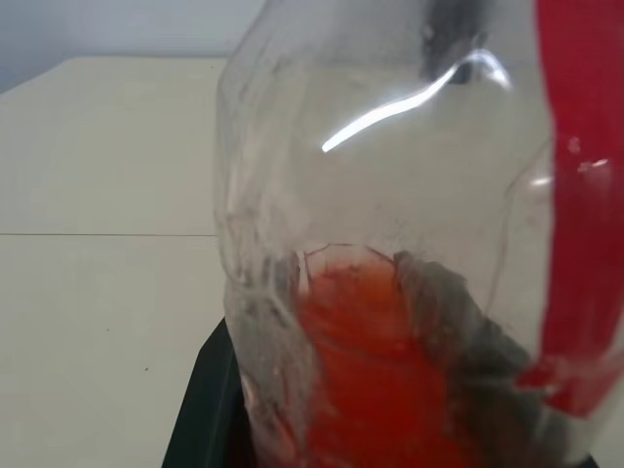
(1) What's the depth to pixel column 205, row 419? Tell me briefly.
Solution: About 0.060 m from the camera.
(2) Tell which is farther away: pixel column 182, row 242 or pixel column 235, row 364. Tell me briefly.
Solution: That's pixel column 182, row 242.
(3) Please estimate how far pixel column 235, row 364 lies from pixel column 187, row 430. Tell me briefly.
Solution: About 0.013 m apart.
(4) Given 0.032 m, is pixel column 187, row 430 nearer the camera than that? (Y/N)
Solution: N.
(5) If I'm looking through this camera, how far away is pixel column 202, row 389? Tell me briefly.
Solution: Depth: 0.064 m.
